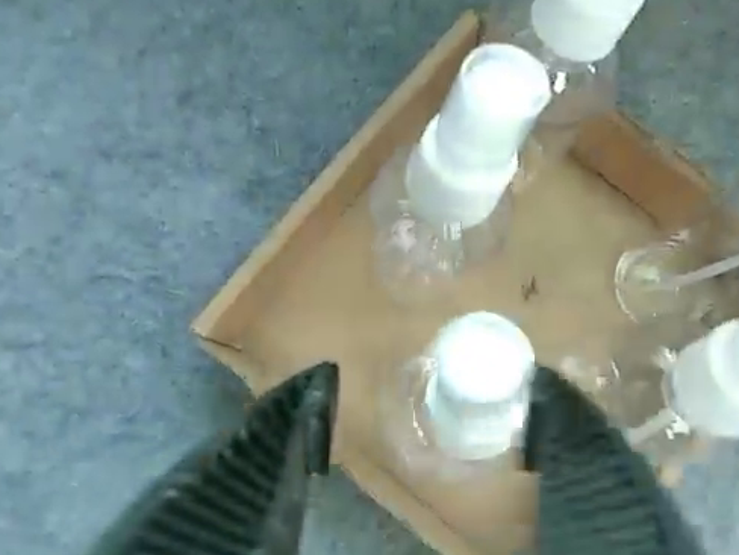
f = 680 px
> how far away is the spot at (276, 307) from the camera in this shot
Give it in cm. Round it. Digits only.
27
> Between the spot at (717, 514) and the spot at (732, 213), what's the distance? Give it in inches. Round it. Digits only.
5
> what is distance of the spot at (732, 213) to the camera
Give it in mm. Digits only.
199
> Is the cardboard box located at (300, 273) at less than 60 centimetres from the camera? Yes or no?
yes
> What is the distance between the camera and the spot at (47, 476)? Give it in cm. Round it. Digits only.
26
